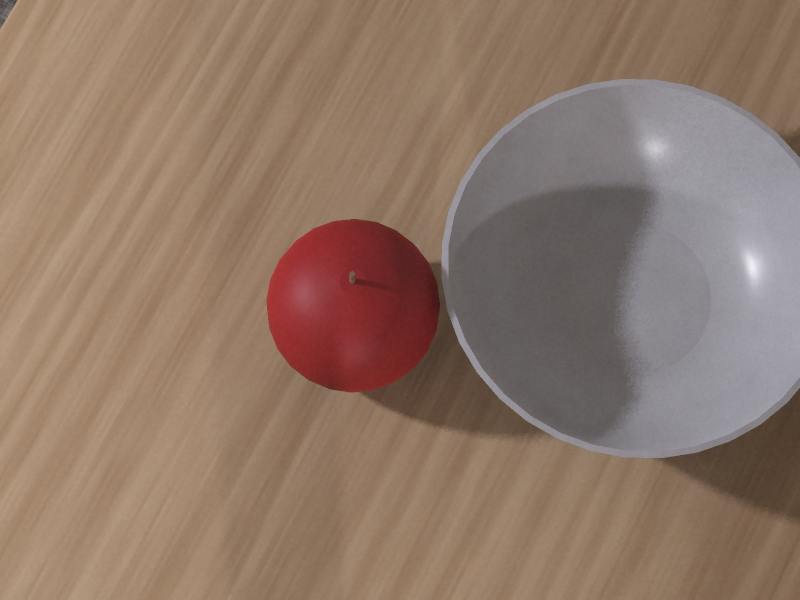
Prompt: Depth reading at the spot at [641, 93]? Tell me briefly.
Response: 120 cm.

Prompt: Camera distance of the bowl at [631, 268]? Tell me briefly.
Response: Its depth is about 122 cm.

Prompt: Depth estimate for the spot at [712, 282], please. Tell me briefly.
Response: That's 122 cm.

